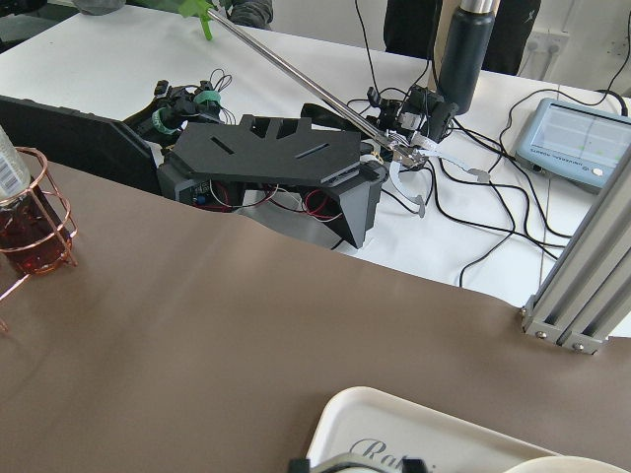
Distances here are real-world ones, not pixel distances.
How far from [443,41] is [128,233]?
2.188 ft

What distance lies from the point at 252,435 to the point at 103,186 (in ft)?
1.227

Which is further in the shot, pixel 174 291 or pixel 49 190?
pixel 49 190

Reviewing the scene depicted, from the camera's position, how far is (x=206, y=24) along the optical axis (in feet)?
3.449

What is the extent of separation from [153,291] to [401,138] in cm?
47.2

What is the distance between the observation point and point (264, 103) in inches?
35.58

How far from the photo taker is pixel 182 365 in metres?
0.413

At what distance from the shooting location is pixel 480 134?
837mm

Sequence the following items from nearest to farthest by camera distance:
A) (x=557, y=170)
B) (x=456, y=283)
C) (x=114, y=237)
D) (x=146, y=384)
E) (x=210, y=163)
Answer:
(x=146, y=384) < (x=114, y=237) < (x=210, y=163) < (x=456, y=283) < (x=557, y=170)

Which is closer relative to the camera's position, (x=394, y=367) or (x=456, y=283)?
(x=394, y=367)

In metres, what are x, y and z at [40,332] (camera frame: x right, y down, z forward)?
(-0.263, 0.093, 0.435)

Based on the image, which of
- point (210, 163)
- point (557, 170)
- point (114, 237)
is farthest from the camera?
point (557, 170)

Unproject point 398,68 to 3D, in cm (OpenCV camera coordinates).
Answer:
(18.1, -36.7, 100.3)

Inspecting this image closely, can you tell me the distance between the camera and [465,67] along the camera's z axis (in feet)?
2.661

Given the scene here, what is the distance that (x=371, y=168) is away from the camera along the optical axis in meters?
0.648

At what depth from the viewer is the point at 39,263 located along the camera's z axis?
472 mm

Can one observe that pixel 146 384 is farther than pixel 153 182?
No

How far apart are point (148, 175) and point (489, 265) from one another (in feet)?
1.607

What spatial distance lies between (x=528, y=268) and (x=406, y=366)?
30.7 centimetres

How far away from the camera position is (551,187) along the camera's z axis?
2.418 feet

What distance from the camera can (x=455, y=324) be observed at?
44.1 centimetres

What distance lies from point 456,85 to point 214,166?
1.668 ft

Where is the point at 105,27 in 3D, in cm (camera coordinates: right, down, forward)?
(-53.2, -52.5, 114.8)
